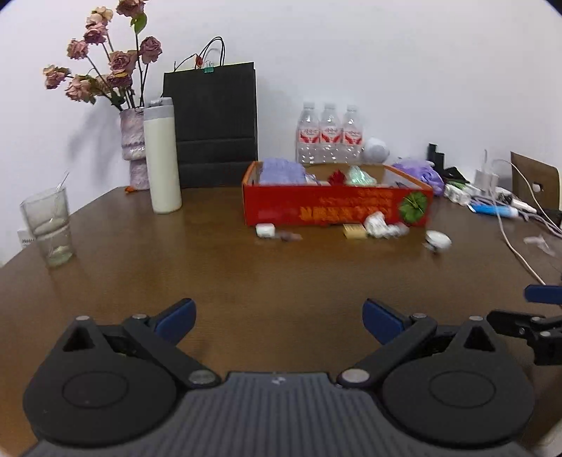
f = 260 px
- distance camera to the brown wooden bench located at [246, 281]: 11.1 inches
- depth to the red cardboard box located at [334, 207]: 15.8 inches
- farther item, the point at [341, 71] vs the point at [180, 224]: the point at [341, 71]
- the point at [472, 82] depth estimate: 25.1 inches
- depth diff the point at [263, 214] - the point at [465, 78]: -9.1 inches
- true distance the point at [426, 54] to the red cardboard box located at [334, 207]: 28.2 inches
